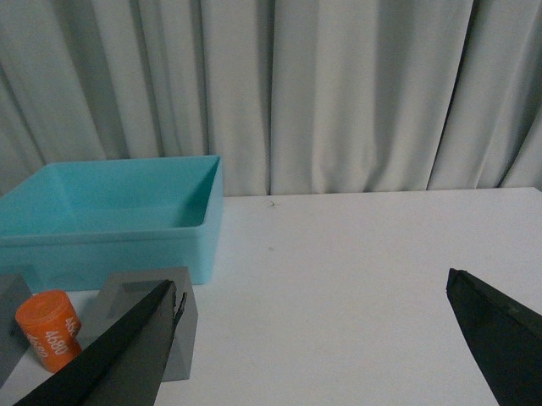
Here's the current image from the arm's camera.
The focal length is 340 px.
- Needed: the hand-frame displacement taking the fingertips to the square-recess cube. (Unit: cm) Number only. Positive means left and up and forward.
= +9.7, -21.9, +14.8
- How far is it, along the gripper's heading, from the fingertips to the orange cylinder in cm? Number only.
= 14.8
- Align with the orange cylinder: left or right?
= left
